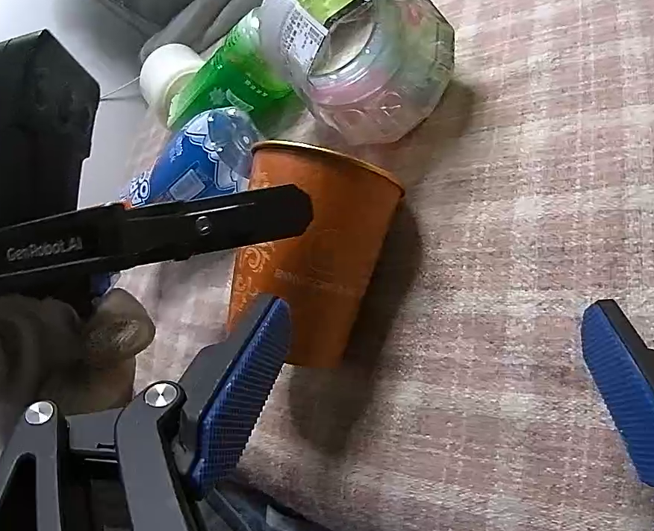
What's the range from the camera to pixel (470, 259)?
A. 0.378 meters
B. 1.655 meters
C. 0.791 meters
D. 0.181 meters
D
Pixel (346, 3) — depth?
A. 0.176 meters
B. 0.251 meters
A
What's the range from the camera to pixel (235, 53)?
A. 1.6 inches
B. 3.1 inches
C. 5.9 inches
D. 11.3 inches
D
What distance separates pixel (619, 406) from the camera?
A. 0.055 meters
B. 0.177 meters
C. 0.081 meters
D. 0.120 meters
C
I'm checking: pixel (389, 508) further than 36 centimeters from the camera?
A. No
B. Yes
A
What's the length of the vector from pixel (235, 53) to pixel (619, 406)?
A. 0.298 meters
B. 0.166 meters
A
